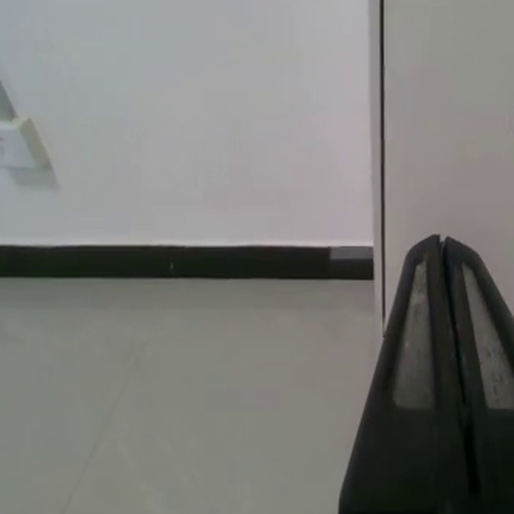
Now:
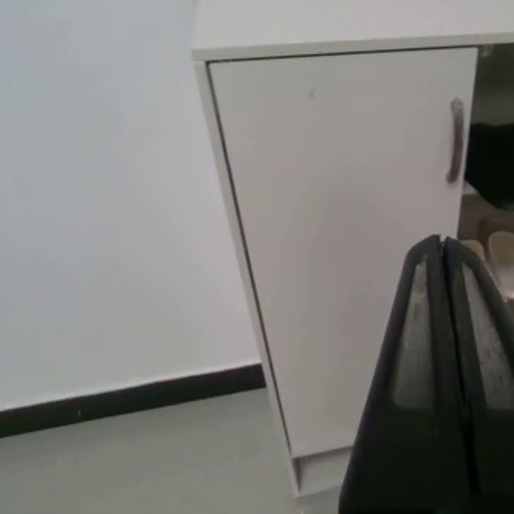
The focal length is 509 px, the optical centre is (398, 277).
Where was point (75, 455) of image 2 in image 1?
[157, 307]
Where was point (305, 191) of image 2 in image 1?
out of view
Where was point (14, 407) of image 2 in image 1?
[109, 246]
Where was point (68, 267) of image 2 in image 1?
[180, 78]
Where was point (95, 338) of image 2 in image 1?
[195, 177]
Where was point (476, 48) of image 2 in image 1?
out of view
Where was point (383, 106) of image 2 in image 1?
out of view
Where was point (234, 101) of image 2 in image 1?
out of view
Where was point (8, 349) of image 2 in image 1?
[111, 173]
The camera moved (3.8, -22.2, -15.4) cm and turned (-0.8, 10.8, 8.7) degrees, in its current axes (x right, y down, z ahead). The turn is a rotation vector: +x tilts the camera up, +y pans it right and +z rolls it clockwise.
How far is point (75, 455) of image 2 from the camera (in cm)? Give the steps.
In image 1: (157, 307)
Lens distortion: small
Without the rotation = (157, 307) rotated by (0.8, -10.8, -8.7) degrees = (35, 351)
Disparity in y = 351 - 455 = -104 px
Pixels from centre = 351 - 277 = 74 px
Depth = (focal length · move down - pixels from centre · move ahead) / disparity = (509 · (-22.2) - 74 · (-15.4)) / (-104) = (-11299.8 - (-1139.6)) / (-104) = -10160.2 / (-104) = 97.7 cm
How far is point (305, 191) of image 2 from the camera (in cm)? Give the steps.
In image 1: out of view, so can't triangulate
Depth by eye ≈ 51.6 cm
